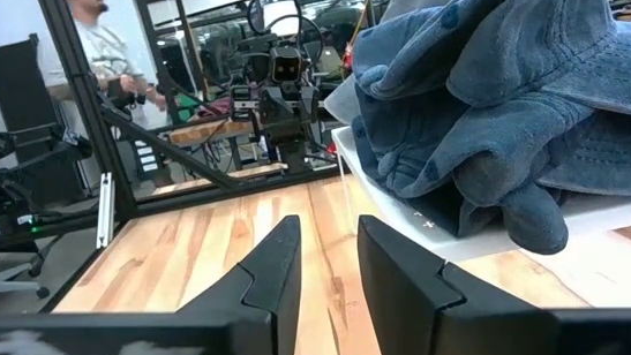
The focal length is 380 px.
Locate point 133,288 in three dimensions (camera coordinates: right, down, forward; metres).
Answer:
(-0.253, 0.154, 0.511)

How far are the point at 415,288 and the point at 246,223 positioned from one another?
23.76 inches

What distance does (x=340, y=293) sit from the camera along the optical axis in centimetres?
42.5

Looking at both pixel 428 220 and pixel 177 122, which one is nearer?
pixel 428 220

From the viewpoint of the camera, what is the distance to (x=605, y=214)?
0.658 ft

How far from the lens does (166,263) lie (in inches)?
22.16

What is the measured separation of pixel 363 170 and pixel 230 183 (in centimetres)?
53.9

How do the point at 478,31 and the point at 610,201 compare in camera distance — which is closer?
the point at 478,31

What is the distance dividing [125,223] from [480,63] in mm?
778

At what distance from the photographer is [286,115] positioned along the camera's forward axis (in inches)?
24.27

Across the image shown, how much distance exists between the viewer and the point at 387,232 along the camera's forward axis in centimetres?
9.3

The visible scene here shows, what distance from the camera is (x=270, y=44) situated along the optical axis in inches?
25.00

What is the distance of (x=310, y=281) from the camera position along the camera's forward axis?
1.507 feet

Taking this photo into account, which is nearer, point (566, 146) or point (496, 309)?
point (496, 309)

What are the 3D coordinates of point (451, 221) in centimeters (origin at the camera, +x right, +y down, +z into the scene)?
(7.2, 2.3, 20.1)

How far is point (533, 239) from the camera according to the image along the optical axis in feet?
0.57

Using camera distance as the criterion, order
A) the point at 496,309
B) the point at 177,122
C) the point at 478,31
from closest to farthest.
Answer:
the point at 496,309 < the point at 478,31 < the point at 177,122

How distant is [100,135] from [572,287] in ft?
2.48

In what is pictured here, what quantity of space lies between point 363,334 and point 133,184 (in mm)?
609

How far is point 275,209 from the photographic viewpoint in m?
0.68

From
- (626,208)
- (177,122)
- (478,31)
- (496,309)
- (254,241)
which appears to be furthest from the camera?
(177,122)

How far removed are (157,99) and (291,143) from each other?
1580mm

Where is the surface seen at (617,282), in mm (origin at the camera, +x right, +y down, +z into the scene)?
(287, 100, 366)
